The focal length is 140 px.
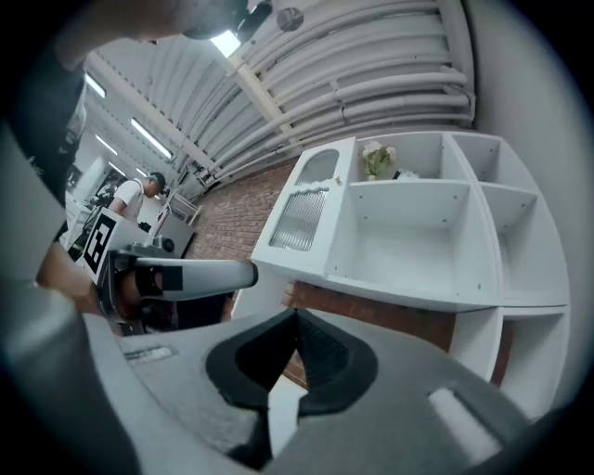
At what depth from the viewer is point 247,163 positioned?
184.7cm

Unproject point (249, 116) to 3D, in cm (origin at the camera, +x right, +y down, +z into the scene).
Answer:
(-66.5, -165.5, 151.4)

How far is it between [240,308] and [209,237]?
1.60 metres

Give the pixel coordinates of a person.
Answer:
(129, 195)

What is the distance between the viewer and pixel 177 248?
186.8 centimetres

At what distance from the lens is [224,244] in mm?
1367

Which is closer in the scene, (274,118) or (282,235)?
(282,235)

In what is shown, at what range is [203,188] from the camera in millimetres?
3061

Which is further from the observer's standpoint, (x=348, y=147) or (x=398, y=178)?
(x=348, y=147)

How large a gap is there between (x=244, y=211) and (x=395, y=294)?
1.50 m

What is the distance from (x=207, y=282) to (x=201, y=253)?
1895 millimetres

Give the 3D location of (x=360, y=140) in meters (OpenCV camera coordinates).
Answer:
(0.298, -0.457, 0.554)

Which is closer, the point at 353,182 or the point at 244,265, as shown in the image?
the point at 244,265

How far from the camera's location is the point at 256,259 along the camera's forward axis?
489mm

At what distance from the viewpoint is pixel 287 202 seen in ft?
1.85

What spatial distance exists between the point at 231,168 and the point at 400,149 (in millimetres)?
2288

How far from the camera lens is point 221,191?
2489 millimetres

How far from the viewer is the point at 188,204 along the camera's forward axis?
244.4 cm
